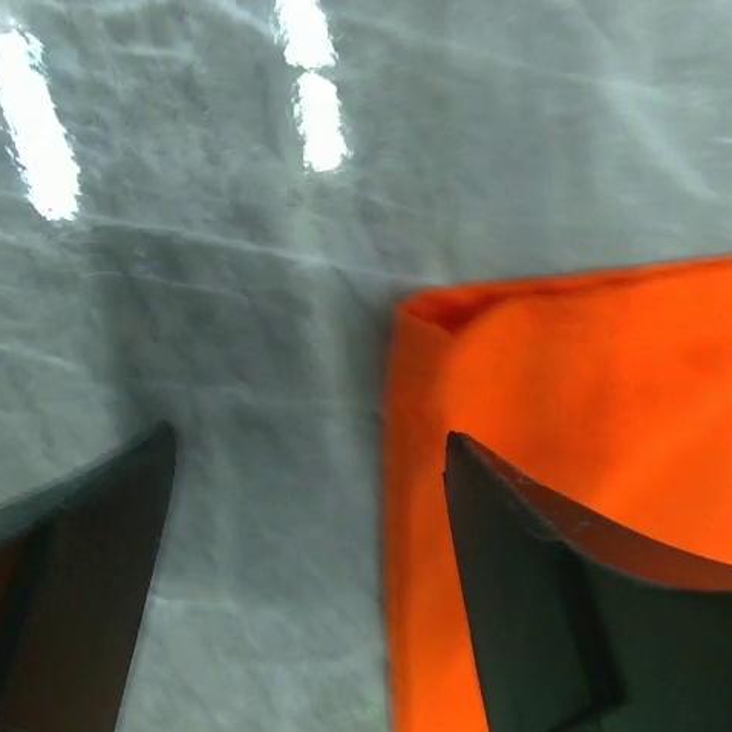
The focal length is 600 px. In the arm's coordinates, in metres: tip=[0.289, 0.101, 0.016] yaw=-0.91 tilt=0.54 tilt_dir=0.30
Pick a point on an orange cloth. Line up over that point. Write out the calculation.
Orange cloth: at (656, 391)
Spot straight below the gripper: (303, 427)
Offset right in the image ≈ 0.100 m
Offset up in the image ≈ 0.005 m
Image right, in the arm's axes = (cos(yaw), sin(yaw)) = (cos(-0.91), sin(-0.91)) = (0.614, -0.790)
Image up, in the arm's axes = (-sin(yaw), cos(yaw)) = (0.790, 0.614)
Move = offset right × image right + offset up × image up = 0.100 × (0.614, -0.790) + 0.005 × (0.790, 0.614) = (0.065, -0.076) m
New position = tip + move = (0.289, 0.101) + (0.065, -0.076) = (0.354, 0.025) m
Distance to move = √(0.065² + (-0.076)²) = 0.100 m
Lined up already (within 0.02 m)? 0.100 ≥ 0.02, so no
